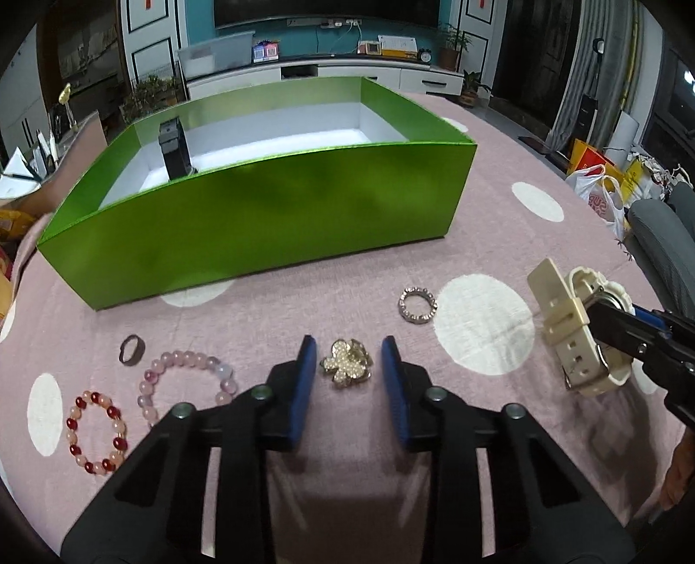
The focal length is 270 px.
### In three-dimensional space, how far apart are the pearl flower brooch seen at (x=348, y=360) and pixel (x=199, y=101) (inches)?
11.5 inches.

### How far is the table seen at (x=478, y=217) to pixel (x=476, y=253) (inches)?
1.8 inches.

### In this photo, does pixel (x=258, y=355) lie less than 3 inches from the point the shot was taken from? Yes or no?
No.

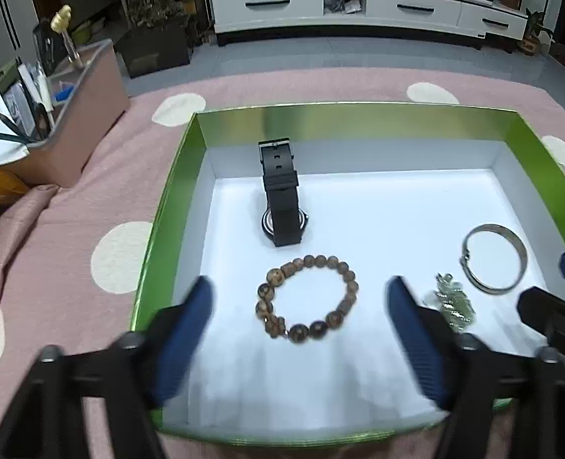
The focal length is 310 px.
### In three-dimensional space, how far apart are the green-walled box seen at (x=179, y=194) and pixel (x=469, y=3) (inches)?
78.9 inches.

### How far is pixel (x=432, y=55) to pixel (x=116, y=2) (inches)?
133.0 inches.

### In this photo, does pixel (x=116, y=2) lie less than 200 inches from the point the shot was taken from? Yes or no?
Yes.

